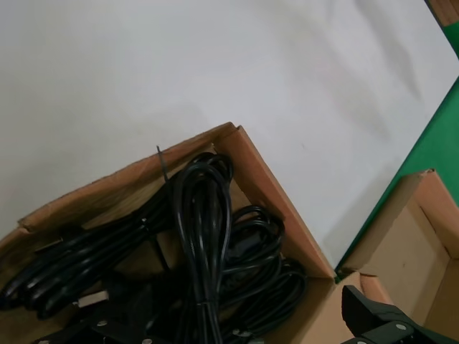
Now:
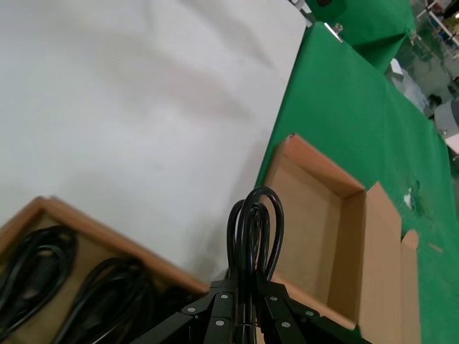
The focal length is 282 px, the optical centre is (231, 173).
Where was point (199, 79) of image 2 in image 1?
[356, 84]
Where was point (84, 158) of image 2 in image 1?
[252, 112]
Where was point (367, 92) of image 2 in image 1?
out of view
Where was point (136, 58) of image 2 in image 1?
[312, 44]
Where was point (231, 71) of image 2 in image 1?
[384, 88]
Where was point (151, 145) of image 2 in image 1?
[304, 125]
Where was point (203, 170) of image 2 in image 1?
[338, 168]
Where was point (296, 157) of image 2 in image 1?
[422, 195]
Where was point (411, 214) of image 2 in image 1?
out of view
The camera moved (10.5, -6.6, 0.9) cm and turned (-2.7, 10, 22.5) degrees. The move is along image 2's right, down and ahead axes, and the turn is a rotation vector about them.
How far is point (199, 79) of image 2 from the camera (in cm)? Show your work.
In image 1: (356, 84)
Lens distortion: small
Without the rotation = (356, 84) rotated by (2.7, -10, -22.5) degrees = (260, 43)
Parallax in x = 260 - 199 = 61 px
Pixels from centre = 260 - 231 = 29 px
Depth = (focal length * move right - pixels from centre * move ahead) / parallax = (282 * 10.5 - 29 * 0.9) / 61 = (2961 - 26.1) / 61 = 2934.9 / 61 = 48.1 cm
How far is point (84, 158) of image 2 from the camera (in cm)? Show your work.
In image 1: (252, 112)
Lens distortion: small
Without the rotation = (252, 112) rotated by (2.7, -10, -22.5) degrees = (176, 104)
Parallax in x = 176 - 84 = 92 px
Pixels from centre = 176 - 231 = -55 px
Depth = (focal length * move right - pixels from centre * move ahead) / parallax = (282 * 10.5 - (-55) * 0.9) / 92 = (2961 - (-49.5)) / 92 = 3010.5 / 92 = 32.7 cm
